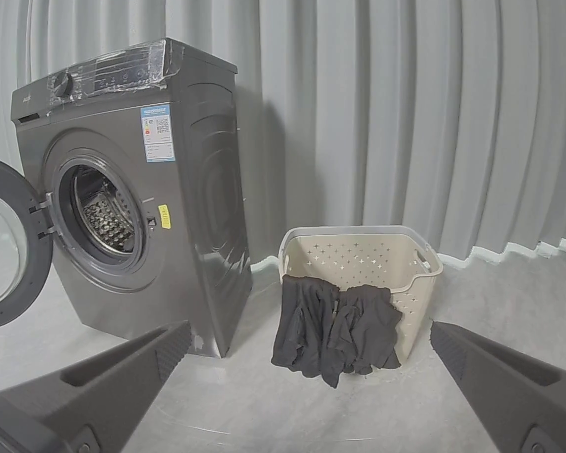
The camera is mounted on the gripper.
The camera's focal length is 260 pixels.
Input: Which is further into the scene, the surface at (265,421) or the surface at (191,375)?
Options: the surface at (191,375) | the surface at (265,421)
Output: the surface at (191,375)
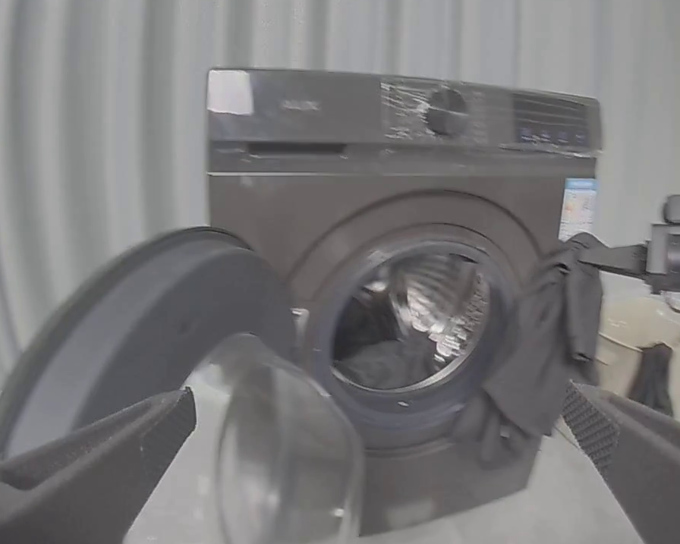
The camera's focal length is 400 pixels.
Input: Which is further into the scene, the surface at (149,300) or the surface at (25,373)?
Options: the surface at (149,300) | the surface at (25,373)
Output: the surface at (149,300)
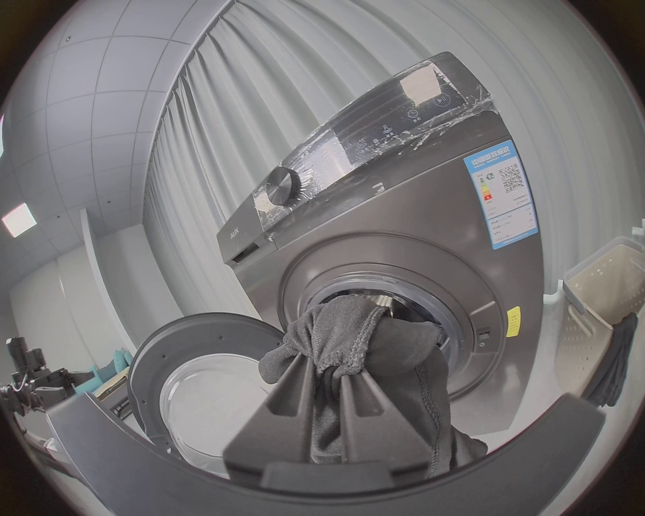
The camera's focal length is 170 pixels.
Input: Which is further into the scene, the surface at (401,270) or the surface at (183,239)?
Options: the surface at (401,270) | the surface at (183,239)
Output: the surface at (183,239)
